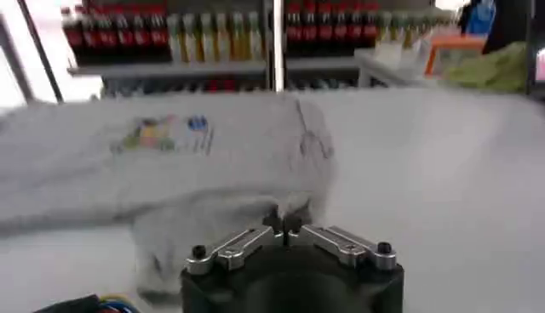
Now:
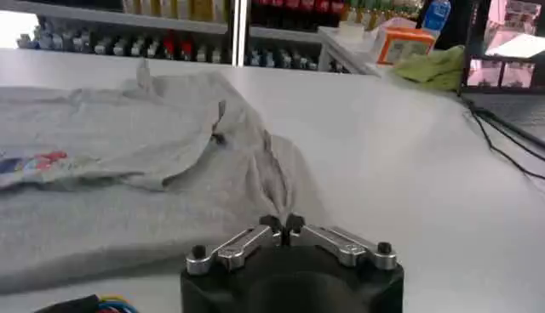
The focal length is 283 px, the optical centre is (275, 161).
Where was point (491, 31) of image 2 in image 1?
out of view
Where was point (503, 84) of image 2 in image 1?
out of view
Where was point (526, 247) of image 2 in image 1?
out of view
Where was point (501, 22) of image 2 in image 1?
out of view
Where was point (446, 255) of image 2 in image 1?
out of view
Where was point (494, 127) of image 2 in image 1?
out of view
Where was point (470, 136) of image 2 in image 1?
out of view
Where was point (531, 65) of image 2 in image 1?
out of view
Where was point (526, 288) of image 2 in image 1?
out of view
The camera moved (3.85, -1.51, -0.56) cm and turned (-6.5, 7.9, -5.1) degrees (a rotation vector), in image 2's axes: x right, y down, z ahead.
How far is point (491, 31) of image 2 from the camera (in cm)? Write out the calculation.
Match in image 1: out of view, so can't triangulate
Depth ≈ 62.6 cm
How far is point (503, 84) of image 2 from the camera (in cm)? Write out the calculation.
Match in image 1: out of view, so can't triangulate
Depth ≈ 66.6 cm
